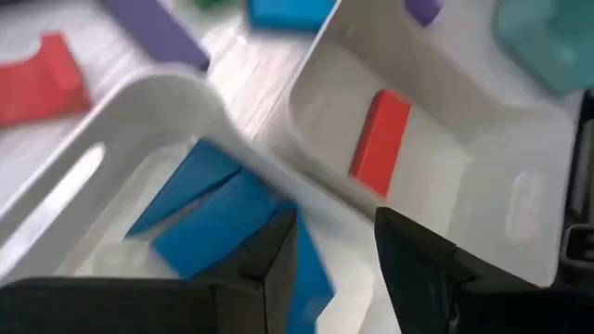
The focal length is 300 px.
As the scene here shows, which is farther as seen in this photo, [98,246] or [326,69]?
[326,69]

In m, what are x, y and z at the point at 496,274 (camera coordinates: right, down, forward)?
(0.040, 0.021, 0.060)

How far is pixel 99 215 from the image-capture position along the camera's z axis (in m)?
0.16

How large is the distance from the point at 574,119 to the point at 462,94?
27.4 centimetres

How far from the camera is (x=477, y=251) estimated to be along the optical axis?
22.2 centimetres

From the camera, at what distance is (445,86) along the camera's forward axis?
9.31 inches

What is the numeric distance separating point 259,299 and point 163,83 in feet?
0.31

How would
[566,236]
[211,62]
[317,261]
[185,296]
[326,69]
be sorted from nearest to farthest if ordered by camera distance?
1. [185,296]
2. [317,261]
3. [211,62]
4. [326,69]
5. [566,236]

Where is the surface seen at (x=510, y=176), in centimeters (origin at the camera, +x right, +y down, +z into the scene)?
(16.6, 0.5, 23.5)

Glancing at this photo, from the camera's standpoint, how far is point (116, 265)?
161 millimetres

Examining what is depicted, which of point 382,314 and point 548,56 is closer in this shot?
point 382,314

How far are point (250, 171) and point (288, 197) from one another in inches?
1.14

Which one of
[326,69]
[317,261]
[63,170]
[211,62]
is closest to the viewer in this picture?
[63,170]

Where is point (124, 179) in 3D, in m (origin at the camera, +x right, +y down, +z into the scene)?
(-0.099, 0.005, 0.169)

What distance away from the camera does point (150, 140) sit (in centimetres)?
17.2

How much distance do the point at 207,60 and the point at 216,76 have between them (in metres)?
0.02

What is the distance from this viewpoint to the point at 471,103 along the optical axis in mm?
240

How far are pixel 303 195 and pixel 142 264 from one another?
9.8cm

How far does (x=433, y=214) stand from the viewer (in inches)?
10.13

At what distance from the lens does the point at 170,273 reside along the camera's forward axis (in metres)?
0.17

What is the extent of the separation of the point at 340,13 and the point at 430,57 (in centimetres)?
7.4

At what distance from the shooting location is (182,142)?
184 mm

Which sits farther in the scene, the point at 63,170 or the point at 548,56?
the point at 548,56
